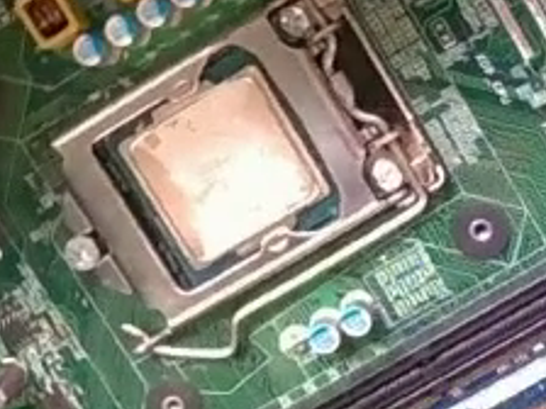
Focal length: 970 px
> Does the processor socket at (257, 161) measure wider than 4 centimeters across?
A) No
B) Yes
B) Yes
> The motherboard at (149, 96) is how far from the camera?
A) 57 centimeters
B) 19 centimeters
C) 11 centimeters
D) 33 centimeters
B) 19 centimeters
